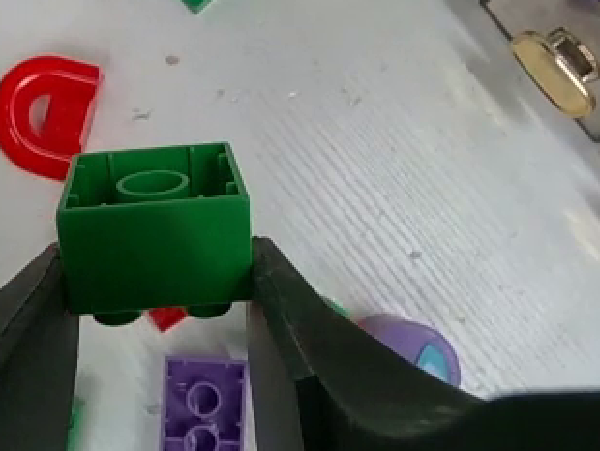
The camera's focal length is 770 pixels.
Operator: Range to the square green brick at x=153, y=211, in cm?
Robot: The depth is 12.3 centimeters.
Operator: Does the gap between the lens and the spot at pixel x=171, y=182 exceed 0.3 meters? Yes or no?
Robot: No
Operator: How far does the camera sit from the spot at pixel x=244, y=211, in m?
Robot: It's 0.126 meters away.
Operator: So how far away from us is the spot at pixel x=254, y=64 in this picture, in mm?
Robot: 319 millimeters or so.
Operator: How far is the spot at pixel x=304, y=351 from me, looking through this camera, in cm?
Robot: 9.2 centimeters or so.
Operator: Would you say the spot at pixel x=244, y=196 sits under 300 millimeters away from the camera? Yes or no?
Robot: Yes
